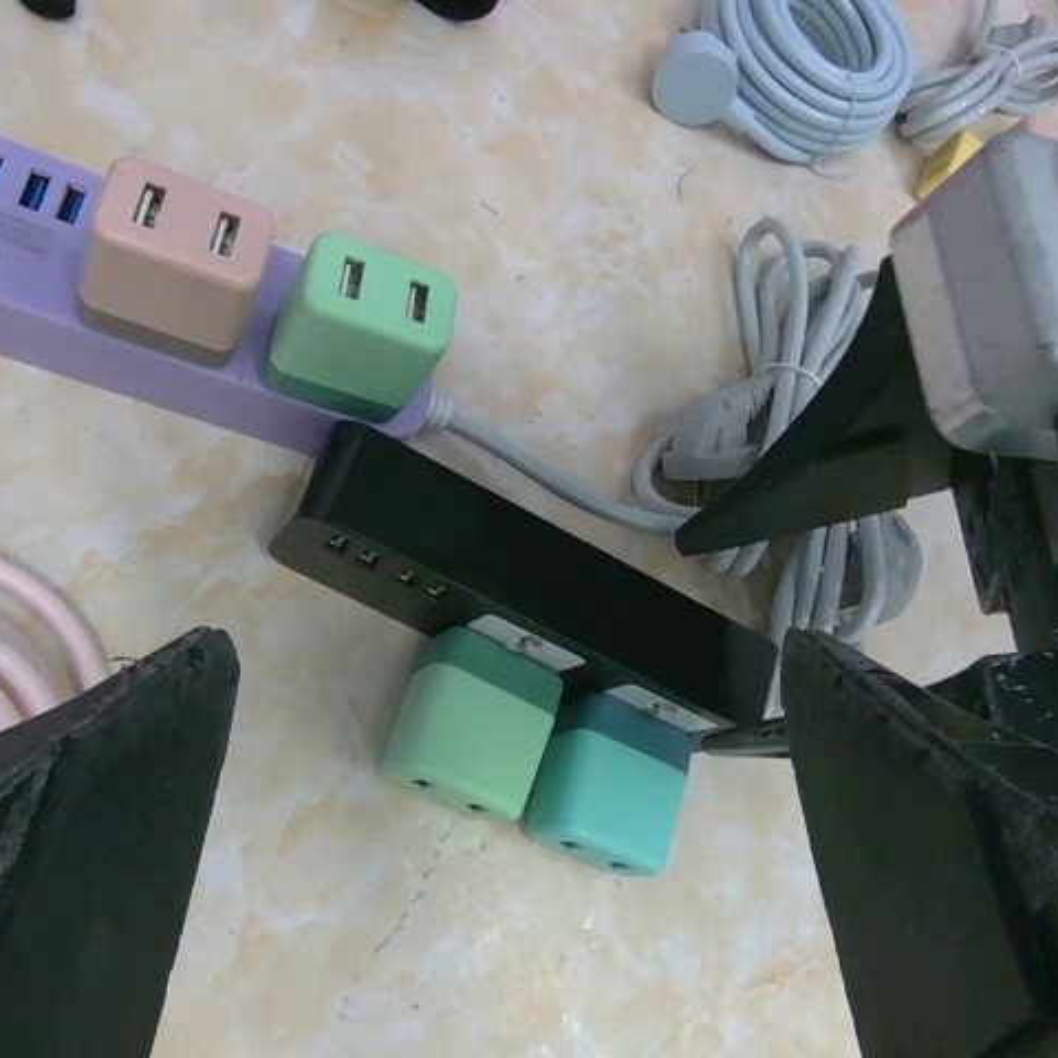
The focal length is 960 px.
Prompt: If a visual-servo error is the black power strip's pixel position minus the teal plug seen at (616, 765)'s, does the x part of that error point right or left?
Response: Left.

Prompt: If a flashlight at the teal plug were aimed straight at the black power strip, which way across the photo would its beam point, left or right?
Response: Left.

